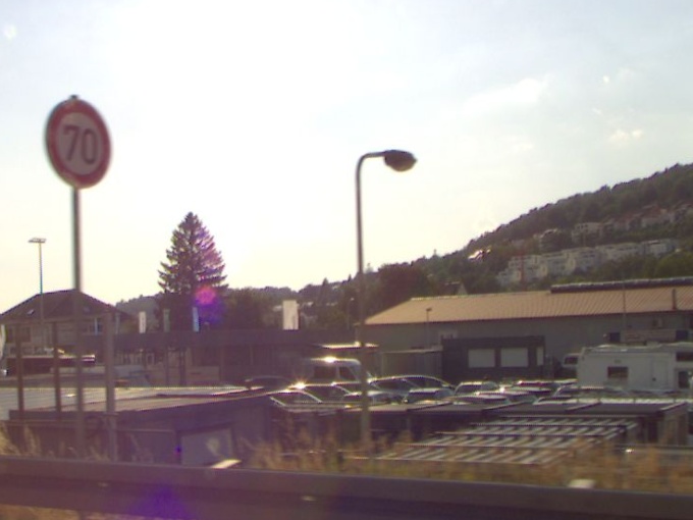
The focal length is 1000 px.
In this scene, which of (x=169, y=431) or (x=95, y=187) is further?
(x=169, y=431)

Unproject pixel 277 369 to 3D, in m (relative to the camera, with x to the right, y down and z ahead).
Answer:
(-4.13, 6.18, 58.68)

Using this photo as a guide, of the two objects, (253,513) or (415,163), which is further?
(415,163)

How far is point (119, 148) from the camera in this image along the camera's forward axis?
7.24m

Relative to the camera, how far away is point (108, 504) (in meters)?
5.69

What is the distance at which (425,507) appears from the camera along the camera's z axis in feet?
16.6

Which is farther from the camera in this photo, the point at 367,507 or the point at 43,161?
the point at 43,161

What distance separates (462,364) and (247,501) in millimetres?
64612

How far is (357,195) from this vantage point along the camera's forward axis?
12.3 m

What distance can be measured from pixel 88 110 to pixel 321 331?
56246mm

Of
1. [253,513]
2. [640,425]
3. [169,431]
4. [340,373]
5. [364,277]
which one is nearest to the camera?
[253,513]

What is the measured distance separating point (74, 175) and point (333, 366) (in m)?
51.2

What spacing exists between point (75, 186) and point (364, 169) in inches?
237

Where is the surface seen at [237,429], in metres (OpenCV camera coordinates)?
(-1.83, 2.71, 16.49)

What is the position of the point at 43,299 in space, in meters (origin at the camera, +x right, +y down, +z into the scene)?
(-19.08, 2.25, 60.93)

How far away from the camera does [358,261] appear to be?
481 inches

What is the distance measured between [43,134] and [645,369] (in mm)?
36959

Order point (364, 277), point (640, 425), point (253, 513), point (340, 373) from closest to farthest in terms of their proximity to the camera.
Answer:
point (253, 513), point (364, 277), point (640, 425), point (340, 373)

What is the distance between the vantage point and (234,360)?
59.5 m

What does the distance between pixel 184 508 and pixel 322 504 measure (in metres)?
0.82

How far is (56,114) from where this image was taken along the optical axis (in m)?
6.80

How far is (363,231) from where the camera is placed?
40.8 ft

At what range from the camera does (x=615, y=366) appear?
41.3 metres
